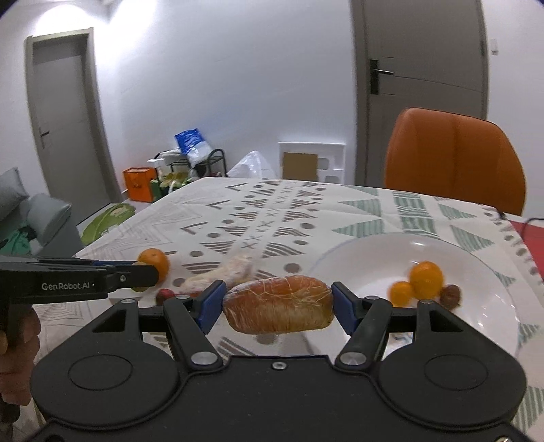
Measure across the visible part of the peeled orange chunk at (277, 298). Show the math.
Real span ≈ 2.9 cm
Endpoints: (275, 277), (281, 334)
Span in pixels = √((281 - 275)² + (334 - 277)²) = 57 px
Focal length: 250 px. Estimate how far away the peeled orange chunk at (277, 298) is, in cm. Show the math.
Depth = focal length × real span / span in pixels = 250 × 2.9 / 57 = 12.7 cm
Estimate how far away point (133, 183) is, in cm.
226.9
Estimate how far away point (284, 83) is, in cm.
151.2
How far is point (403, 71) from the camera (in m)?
1.200
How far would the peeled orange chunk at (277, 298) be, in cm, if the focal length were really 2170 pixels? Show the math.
Depth = focal length × real span / span in pixels = 2170 × 2.9 / 57 = 110.4 cm
